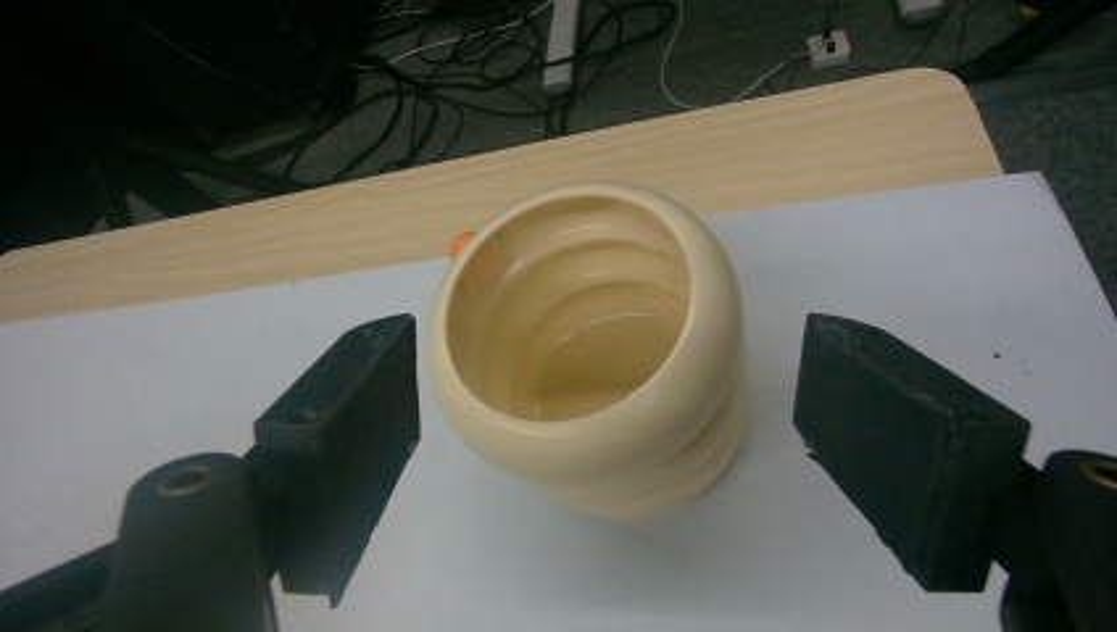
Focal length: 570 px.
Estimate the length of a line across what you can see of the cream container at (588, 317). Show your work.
Physical size ~ 9.5 cm
Opposite edges: (430, 350), (741, 350)
Size in pixels = 741 - 430 = 311 px
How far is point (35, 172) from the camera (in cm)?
115.5
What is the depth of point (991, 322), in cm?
22.6
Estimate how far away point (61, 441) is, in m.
0.365
